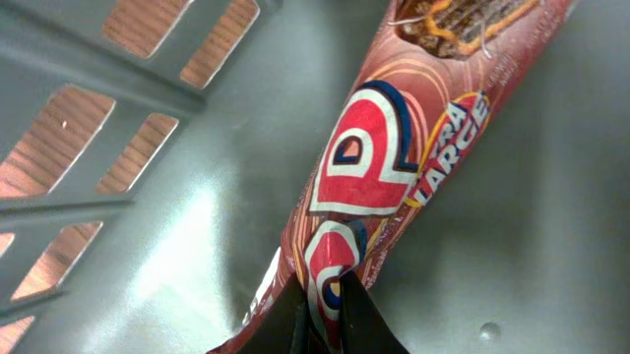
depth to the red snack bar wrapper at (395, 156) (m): 0.074
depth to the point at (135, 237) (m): 0.109
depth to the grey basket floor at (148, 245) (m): 0.109
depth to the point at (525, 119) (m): 0.103
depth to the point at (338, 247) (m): 0.075
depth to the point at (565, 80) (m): 0.101
